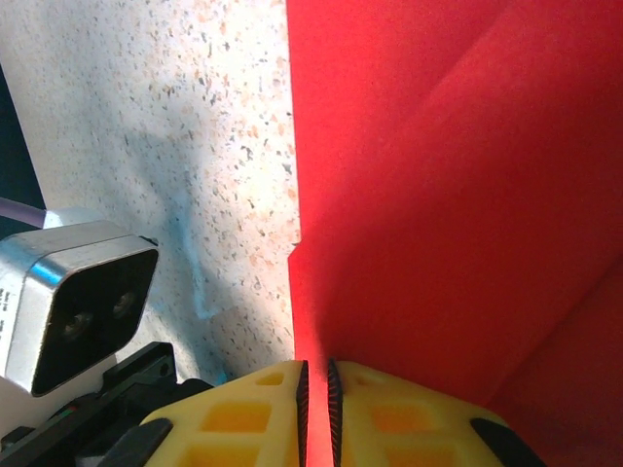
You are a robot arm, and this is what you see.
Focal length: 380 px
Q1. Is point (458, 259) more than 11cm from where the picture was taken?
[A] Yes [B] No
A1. B

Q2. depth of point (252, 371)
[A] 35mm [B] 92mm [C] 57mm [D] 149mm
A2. D

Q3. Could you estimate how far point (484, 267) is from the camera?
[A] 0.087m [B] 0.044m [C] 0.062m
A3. C

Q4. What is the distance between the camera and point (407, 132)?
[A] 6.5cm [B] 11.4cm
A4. A

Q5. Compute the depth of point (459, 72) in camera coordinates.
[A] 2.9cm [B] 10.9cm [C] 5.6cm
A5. C

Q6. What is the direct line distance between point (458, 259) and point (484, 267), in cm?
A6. 0.4cm

